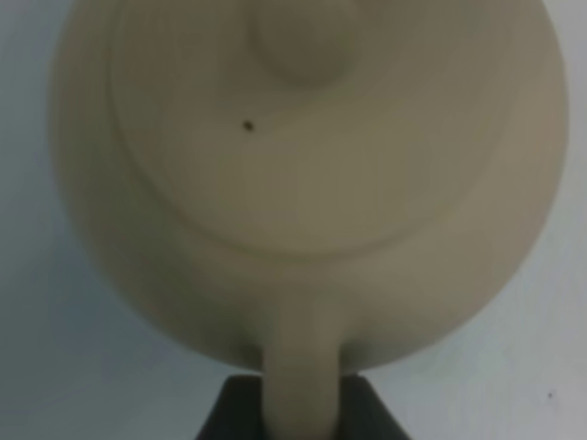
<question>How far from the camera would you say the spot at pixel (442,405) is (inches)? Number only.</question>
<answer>7.8</answer>
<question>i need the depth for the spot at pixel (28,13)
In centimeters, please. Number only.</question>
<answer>22.2</answer>
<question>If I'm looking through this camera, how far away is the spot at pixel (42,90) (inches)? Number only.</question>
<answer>8.6</answer>
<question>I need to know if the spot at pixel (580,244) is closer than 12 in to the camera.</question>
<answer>yep</answer>
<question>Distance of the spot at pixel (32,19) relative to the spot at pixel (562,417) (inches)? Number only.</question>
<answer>7.1</answer>
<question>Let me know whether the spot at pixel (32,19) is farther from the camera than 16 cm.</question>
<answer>yep</answer>
